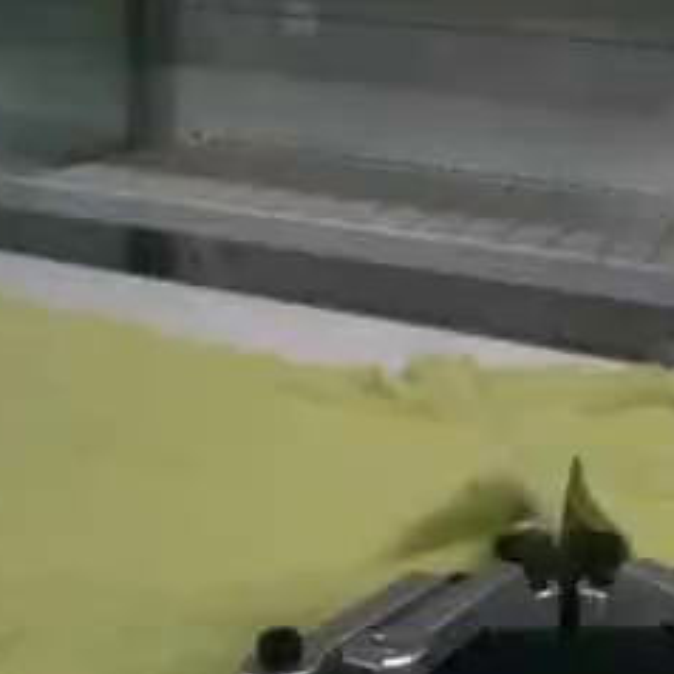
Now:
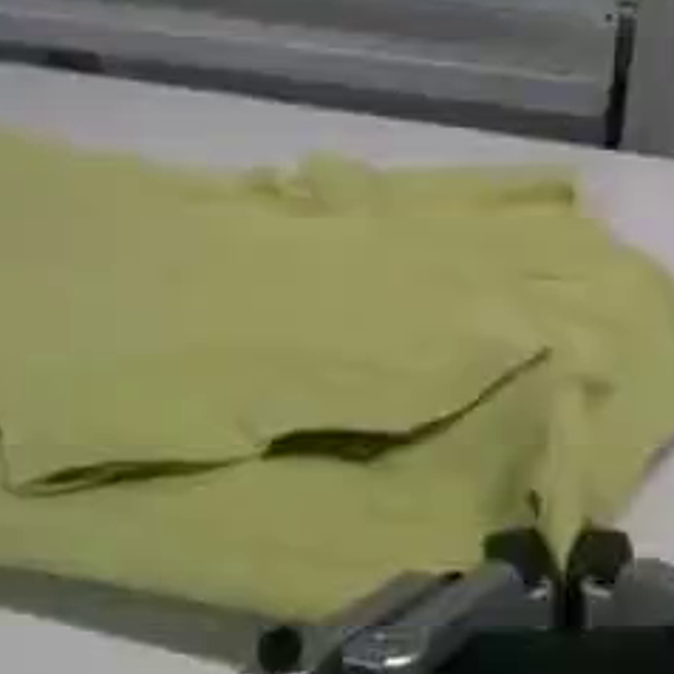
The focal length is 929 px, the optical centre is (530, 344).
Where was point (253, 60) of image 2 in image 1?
[331, 242]
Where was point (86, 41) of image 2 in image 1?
[166, 220]
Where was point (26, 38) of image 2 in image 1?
[108, 215]
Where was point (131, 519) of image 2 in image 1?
out of view
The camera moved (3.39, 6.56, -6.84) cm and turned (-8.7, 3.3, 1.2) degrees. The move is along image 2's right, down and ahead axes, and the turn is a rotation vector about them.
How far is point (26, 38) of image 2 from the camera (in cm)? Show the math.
Same point in image 1: (108, 215)
Lens distortion: too large to triangulate
Depth: about 113.9 cm
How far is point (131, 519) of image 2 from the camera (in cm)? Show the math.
Same point in image 1: out of view, so can't triangulate
Depth: about 26.7 cm
